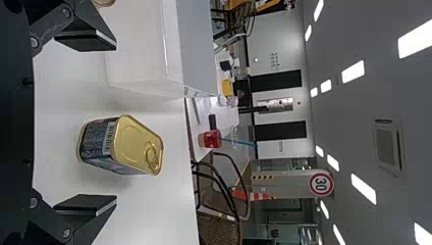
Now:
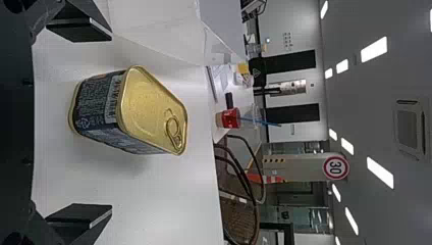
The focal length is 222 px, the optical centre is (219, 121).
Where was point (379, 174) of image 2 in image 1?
[363, 190]
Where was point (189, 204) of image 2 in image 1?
[166, 216]
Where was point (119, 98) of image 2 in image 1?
[113, 138]
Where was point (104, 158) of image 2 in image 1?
[99, 178]
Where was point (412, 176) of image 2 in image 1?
[392, 191]
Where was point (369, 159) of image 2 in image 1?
[353, 176]
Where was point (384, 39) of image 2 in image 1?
[362, 62]
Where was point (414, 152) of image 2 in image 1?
[392, 169]
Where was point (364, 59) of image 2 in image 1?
[345, 80]
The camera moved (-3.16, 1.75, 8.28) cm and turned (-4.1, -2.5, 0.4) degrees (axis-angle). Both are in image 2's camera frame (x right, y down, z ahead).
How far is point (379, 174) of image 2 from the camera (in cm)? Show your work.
Match in image 1: (363, 190)
Lens distortion: small
Without the rotation = (363, 190) rotated by (4.1, 2.5, -0.4) degrees = (375, 174)
Disparity in x = 375 - 379 = -4 px, too small to triangulate
Depth by eye ≈ 413.7 cm
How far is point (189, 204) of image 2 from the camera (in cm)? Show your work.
Match in image 1: (166, 216)
Lens distortion: small
Without the rotation = (166, 216) rotated by (4.1, 2.5, -0.4) degrees = (178, 197)
Disparity in x = 178 - 189 = -11 px
Pixels from centre = 178 - 219 = -41 px
Depth = (focal length * move right - pixels from centre * move ahead) / disparity = (222 * (-3.16) - (-41) * 8.28) / (-11) = (-701.52 - (-339.48)) / (-11) = -362.04 / (-11) = 32.9 cm
